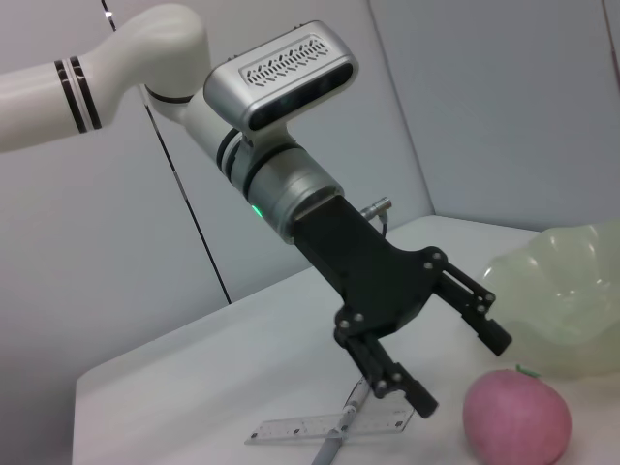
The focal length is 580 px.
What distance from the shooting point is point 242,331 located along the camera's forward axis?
766mm

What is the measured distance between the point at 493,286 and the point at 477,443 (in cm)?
19.4

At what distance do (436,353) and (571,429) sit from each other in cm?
18.7

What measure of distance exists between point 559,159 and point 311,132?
1.252ft

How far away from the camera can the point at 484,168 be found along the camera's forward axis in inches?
32.06

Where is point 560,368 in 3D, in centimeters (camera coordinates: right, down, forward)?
(18.5, 10.2, 44.9)

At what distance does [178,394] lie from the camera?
651 mm

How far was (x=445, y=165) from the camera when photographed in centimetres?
90.0

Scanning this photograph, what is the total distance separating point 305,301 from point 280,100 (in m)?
0.482

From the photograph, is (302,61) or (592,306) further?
(592,306)

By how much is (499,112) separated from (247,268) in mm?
442

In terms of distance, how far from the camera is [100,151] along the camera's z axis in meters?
0.824

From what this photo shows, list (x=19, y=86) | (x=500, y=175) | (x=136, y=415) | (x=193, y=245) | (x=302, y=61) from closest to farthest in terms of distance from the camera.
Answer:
(x=302, y=61), (x=19, y=86), (x=136, y=415), (x=500, y=175), (x=193, y=245)

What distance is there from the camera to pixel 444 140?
87.7 cm

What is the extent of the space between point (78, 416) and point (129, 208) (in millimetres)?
295

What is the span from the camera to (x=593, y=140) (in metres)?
0.628

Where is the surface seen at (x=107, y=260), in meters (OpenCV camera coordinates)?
(-0.299, 0.038, 0.843)

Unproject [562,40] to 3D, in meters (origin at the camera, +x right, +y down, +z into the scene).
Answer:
(0.255, -0.201, 0.614)

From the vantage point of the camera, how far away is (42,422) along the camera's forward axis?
0.831 meters

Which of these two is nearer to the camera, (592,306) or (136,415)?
(592,306)

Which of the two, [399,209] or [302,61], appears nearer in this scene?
[302,61]

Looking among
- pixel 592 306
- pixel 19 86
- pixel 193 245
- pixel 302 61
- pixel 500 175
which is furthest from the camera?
pixel 193 245

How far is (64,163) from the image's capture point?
807 millimetres
